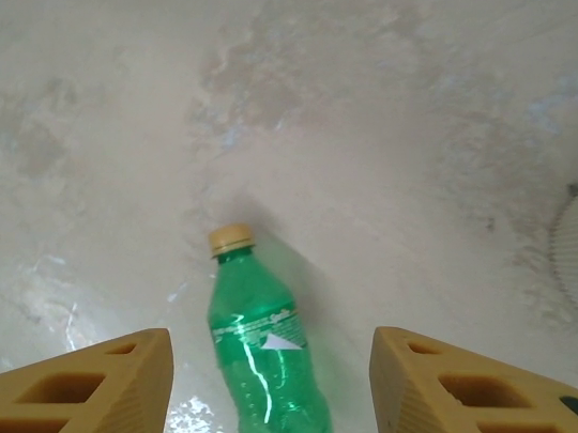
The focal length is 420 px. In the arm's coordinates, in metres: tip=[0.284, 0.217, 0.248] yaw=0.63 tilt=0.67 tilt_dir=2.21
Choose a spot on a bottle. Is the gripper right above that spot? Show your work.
Bottle: at (267, 358)
Going straight down, the gripper lands at: (277, 303)
Gap right in the picture: about -0.007 m
Gap up in the picture: about -0.033 m
Picture right, in the arm's axes = (cos(yaw), sin(yaw)) = (cos(0.63), sin(0.63)) = (0.808, 0.589)
Picture up, in the arm's axes = (-sin(yaw), cos(yaw)) = (-0.589, 0.808)
Move = gap right * picture right + gap up * picture up = -0.007 * (0.808, 0.589) + (-0.033) * (-0.589, 0.808) = (0.014, -0.031) m
Goal = tip + move = (0.284, 0.217) + (0.014, -0.031) = (0.298, 0.186) m
Distance to move = sqrt(0.014^2 + (-0.031)^2) = 0.034 m
Lined up (within 0.02 m)? 0.034 >= 0.02, so no
